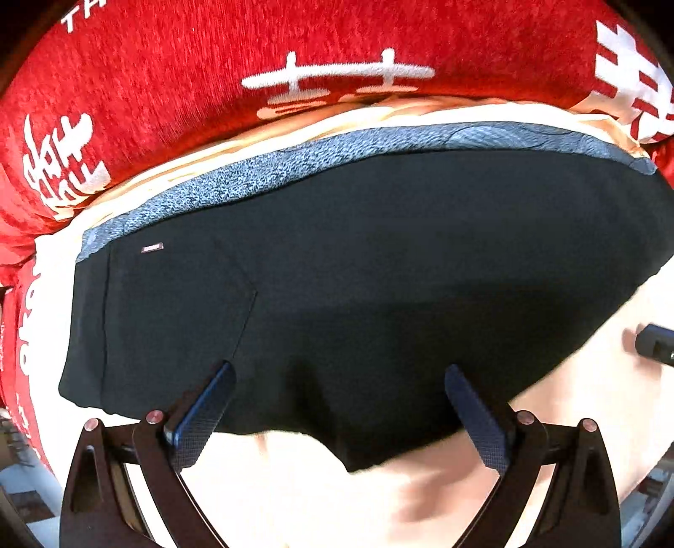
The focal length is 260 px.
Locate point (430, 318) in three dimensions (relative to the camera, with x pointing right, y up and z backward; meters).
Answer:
(0.057, -0.020, -0.152)

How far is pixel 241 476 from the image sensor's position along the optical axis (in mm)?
153

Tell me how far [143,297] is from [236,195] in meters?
0.135

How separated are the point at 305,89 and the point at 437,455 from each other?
0.288 metres

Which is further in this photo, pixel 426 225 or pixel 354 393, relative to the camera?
pixel 426 225

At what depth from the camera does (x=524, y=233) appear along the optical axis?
156 millimetres

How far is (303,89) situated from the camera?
16.6 cm

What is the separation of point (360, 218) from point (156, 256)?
0.655 ft

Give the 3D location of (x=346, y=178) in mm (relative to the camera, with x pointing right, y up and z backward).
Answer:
(6, 86, -194)

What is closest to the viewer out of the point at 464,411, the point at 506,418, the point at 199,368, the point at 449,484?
the point at 506,418

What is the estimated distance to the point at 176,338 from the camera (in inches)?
7.18

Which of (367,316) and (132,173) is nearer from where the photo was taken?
(367,316)

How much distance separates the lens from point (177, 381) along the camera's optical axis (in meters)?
0.170

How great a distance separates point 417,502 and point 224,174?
1.010 ft

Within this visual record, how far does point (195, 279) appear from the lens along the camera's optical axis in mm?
195

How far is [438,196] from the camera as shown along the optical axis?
0.178 metres

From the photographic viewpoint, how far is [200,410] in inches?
3.09

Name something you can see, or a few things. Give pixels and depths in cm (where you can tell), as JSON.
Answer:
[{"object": "red printed cloth", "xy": [169, 84]}, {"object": "pants", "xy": [358, 261], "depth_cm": 17.2}]
